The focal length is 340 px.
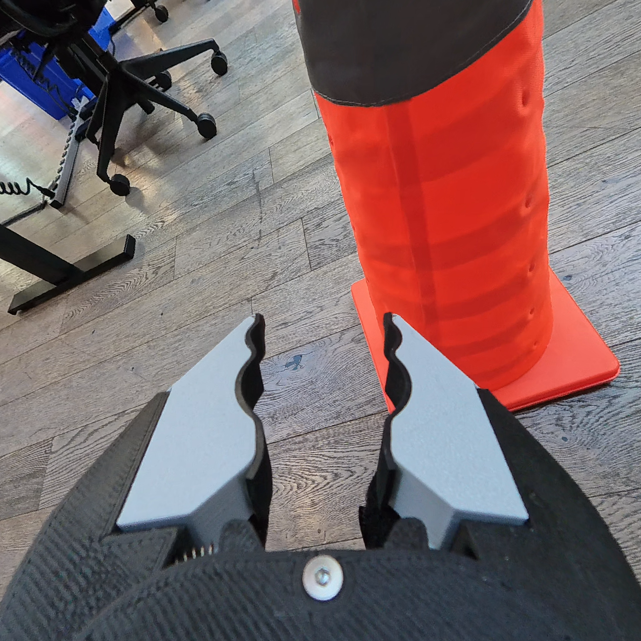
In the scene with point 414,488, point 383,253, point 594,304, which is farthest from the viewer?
point 594,304

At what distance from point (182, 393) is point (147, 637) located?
0.181 feet

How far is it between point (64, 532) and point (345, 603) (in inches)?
2.01

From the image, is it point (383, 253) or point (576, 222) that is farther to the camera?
point (576, 222)

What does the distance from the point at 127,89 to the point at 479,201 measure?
1.465m

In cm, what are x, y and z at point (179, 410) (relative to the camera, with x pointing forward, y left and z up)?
(8.5, 3.6, -2.3)

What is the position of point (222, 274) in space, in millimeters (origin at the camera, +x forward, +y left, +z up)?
(849, 241, 109)

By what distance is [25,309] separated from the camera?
1.225 metres

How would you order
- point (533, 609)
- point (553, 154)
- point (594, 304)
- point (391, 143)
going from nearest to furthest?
point (533, 609) < point (391, 143) < point (594, 304) < point (553, 154)

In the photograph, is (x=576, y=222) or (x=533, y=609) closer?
(x=533, y=609)

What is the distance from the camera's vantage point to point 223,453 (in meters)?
0.073

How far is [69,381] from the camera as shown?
922mm

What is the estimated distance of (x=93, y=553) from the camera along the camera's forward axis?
0.055 m

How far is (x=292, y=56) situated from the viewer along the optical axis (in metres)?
1.192

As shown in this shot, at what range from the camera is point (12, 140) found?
2434 mm

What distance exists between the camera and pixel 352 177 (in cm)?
23.8

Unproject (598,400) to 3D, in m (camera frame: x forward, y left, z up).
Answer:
(0.412, -0.357, -0.103)

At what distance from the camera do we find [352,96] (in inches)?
7.29

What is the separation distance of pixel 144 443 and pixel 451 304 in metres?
0.276

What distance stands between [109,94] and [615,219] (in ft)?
4.913

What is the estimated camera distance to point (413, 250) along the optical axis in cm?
25.9
